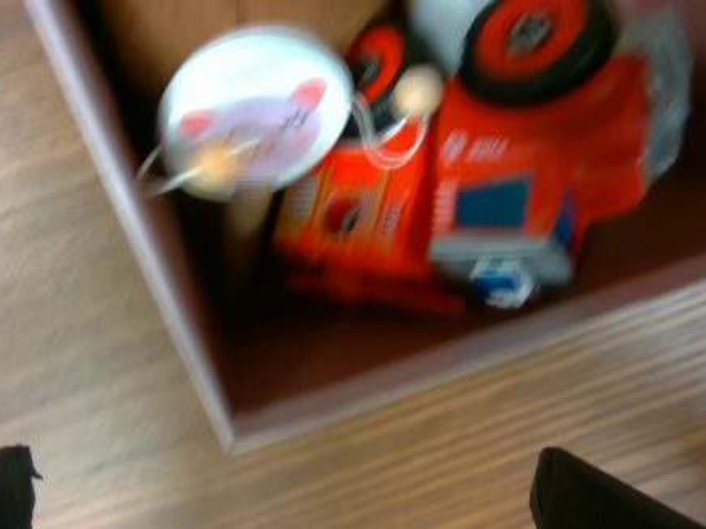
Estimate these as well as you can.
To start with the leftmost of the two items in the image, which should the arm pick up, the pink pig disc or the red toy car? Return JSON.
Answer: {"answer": "the pink pig disc"}
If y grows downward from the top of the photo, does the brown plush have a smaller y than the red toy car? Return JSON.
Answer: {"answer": "yes"}
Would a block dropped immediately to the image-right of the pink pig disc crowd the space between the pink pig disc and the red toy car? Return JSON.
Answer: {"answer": "yes"}
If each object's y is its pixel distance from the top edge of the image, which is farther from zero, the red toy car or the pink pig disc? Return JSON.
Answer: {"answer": "the red toy car"}
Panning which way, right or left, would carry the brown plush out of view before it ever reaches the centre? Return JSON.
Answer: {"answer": "right"}
